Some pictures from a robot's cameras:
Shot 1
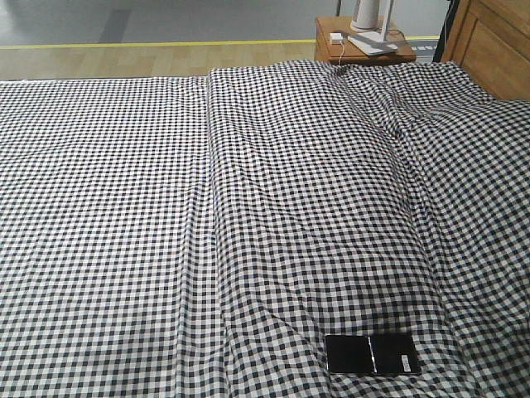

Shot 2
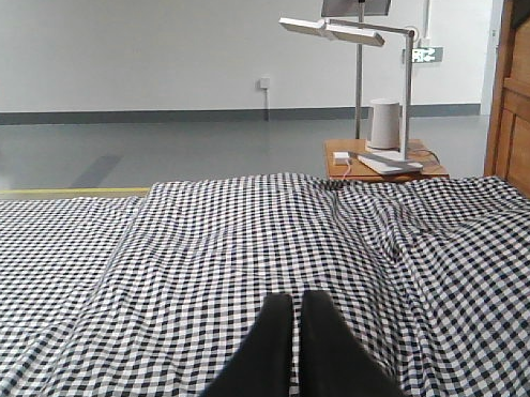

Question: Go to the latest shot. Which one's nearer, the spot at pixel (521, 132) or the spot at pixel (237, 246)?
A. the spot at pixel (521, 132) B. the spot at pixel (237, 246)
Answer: B.

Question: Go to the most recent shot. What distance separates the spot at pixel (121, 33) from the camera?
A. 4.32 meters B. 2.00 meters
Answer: A.

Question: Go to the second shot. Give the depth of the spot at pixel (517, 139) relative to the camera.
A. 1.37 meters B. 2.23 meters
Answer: A.

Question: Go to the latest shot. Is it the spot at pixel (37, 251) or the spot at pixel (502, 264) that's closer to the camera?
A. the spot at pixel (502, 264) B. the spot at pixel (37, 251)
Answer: A.

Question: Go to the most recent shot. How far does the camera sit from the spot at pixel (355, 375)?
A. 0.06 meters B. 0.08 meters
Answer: B.

